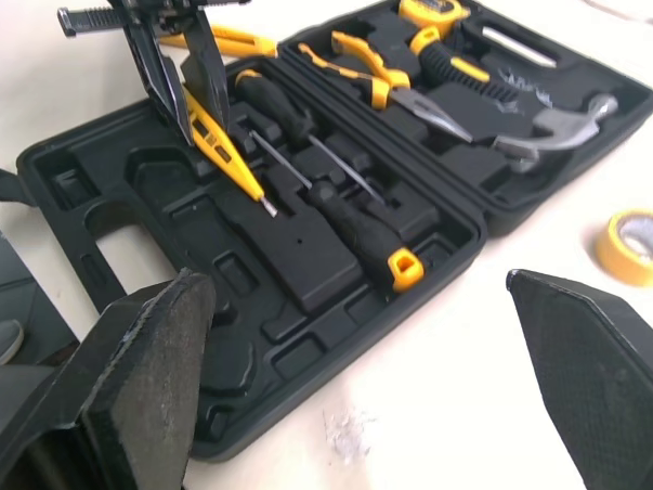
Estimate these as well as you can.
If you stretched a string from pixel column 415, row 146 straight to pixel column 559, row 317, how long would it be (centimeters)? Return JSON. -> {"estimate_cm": 20.9}
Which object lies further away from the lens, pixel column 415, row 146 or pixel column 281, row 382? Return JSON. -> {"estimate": "pixel column 415, row 146"}
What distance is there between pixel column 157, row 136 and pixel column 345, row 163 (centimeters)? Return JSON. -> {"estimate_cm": 12.9}
